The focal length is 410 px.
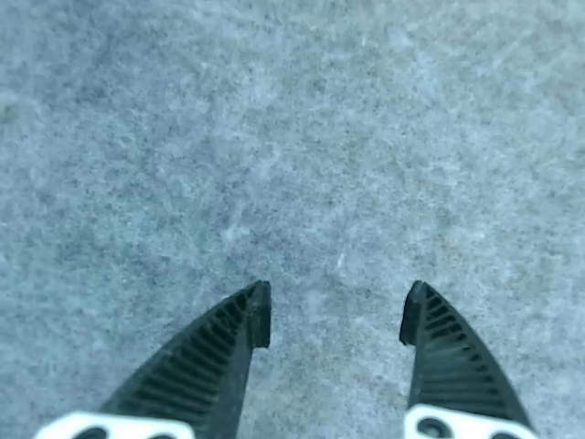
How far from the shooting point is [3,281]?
137 millimetres

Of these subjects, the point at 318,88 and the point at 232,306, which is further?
the point at 318,88

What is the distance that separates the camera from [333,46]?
142mm

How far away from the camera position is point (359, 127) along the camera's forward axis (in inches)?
5.47

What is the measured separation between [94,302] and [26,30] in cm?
9.8

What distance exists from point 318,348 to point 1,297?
0.106 meters

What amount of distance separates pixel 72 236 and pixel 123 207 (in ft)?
0.064

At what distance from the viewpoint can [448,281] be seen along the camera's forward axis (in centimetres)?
13.5

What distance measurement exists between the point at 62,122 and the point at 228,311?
0.091 m

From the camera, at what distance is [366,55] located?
0.464 feet

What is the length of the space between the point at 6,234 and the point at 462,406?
0.478ft

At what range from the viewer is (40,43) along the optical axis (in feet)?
0.468

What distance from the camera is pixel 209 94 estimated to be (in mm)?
141

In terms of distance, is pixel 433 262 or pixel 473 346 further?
pixel 433 262

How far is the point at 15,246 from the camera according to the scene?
5.43 inches

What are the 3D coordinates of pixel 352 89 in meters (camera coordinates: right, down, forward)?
(0.017, -0.045, 0.140)

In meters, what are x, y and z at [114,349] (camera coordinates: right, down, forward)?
(-0.061, 0.042, 0.134)

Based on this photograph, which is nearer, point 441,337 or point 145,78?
point 441,337

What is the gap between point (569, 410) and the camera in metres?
0.134

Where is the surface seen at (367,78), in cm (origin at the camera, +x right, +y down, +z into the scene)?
(2.2, -4.8, 14.1)

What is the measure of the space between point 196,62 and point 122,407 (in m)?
0.109
